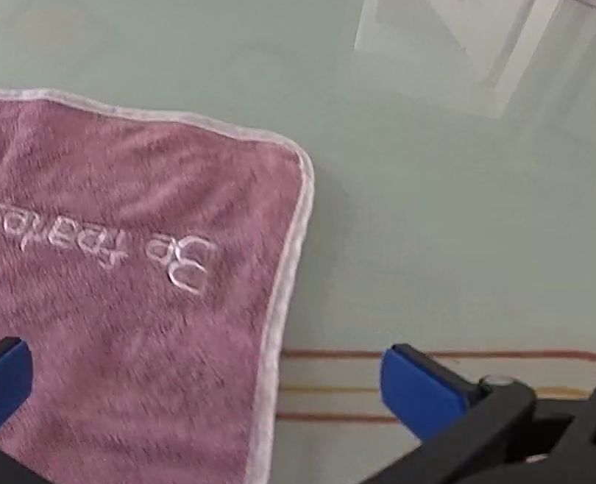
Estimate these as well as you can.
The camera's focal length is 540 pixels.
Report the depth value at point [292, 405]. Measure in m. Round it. Maybe 0.23 m.
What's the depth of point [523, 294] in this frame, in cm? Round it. Maybe 27 cm.
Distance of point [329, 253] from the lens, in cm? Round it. The depth is 27 cm.
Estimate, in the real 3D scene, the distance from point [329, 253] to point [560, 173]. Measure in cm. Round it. approx 16 cm
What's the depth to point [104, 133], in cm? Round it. It's roughly 28 cm from the lens.
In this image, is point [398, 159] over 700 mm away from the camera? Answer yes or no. No.
